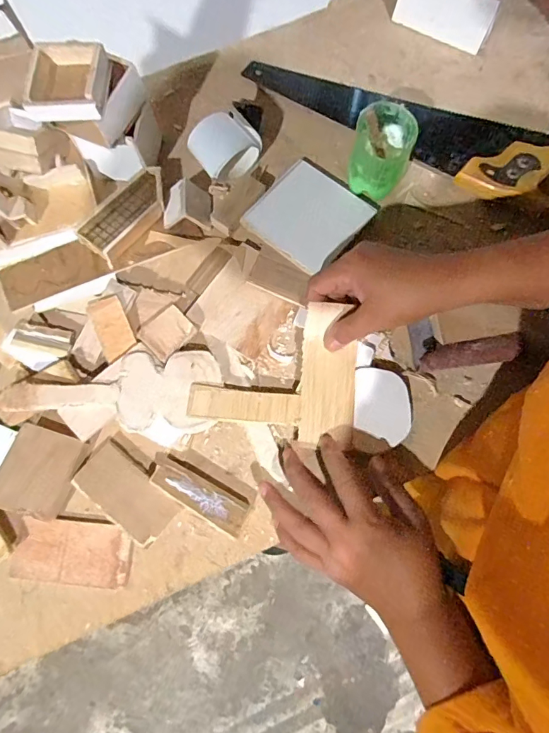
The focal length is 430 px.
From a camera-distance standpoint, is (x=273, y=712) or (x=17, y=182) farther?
(x=273, y=712)

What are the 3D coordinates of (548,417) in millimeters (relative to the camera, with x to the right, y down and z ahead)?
(176, 33, 276)

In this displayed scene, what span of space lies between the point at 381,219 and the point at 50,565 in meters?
0.453

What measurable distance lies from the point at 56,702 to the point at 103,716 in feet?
0.411

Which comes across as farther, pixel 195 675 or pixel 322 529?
pixel 195 675

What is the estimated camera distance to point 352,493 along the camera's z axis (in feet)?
1.132

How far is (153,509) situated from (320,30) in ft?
1.918

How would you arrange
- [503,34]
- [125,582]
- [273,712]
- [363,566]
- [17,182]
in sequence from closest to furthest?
[363,566], [125,582], [17,182], [503,34], [273,712]

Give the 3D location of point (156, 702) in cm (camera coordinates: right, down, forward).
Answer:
(-29.9, 85.0, 108.7)

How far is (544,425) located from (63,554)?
15.35 inches

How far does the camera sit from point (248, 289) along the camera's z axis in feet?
1.389

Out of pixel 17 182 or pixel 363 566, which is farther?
pixel 17 182

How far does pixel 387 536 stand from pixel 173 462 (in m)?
0.190

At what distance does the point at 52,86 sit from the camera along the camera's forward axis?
372 mm

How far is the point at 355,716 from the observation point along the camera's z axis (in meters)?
1.071

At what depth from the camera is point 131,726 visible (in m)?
1.078

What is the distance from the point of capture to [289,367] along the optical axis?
1.366 feet

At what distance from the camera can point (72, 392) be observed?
0.381 m

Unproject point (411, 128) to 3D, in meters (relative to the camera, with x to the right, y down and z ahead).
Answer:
(0.128, -0.222, 0.402)

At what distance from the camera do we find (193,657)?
1102 mm

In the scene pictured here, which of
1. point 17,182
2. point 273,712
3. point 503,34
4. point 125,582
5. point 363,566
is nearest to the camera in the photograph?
point 363,566

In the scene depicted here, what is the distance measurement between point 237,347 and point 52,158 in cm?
27.0

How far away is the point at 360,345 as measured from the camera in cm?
41.0
